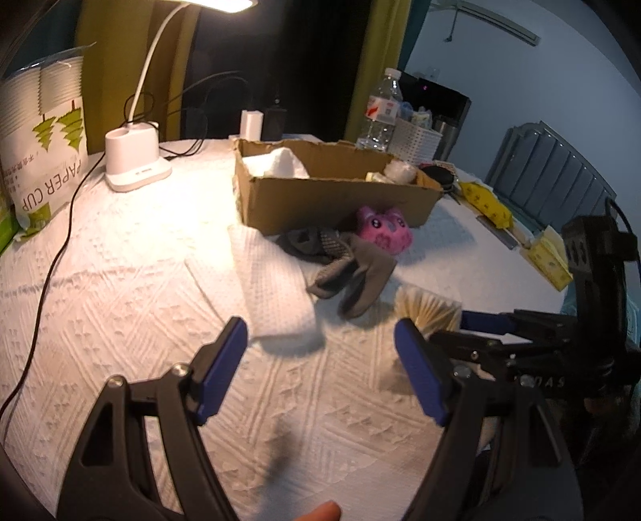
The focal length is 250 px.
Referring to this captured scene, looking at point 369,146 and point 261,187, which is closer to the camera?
point 261,187

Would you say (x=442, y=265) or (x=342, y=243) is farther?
(x=442, y=265)

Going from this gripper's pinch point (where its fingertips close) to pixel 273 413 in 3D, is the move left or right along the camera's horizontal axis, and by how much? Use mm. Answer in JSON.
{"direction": "left", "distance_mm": 28}

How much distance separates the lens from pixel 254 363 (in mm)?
151

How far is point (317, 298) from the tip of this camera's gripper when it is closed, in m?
0.076

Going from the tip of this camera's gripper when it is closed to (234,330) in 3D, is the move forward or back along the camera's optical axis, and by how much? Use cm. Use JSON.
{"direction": "back", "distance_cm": 3.1}

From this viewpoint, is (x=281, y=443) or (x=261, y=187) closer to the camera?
(x=281, y=443)

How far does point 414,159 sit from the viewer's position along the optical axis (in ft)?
1.782

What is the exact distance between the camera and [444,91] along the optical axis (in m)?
1.395

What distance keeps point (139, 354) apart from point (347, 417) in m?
0.148

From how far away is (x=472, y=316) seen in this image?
19.1cm

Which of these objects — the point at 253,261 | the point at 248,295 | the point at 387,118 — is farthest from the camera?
the point at 387,118

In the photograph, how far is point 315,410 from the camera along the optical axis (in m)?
0.137

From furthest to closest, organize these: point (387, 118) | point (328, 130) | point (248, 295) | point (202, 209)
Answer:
1. point (328, 130)
2. point (387, 118)
3. point (202, 209)
4. point (248, 295)

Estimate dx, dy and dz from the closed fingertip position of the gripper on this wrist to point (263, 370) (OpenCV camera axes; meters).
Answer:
(-0.036, 0.040, 0.019)

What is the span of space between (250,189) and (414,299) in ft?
0.548

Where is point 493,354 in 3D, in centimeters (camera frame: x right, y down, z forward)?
(10.6, 5.8, 11.3)

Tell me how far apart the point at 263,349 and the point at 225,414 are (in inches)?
2.16

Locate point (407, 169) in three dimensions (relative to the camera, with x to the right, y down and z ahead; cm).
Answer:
(13.3, -13.4, 33.4)

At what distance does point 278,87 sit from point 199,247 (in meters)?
0.867

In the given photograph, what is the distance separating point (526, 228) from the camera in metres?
0.458

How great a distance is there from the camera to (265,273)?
0.197 meters

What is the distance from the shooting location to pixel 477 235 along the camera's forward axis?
390 millimetres

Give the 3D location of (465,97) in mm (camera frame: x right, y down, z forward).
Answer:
(1110, -1213, 1303)

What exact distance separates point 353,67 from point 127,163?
1.008 meters

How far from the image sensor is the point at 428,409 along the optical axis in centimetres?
6.8

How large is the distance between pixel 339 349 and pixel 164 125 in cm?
60.4
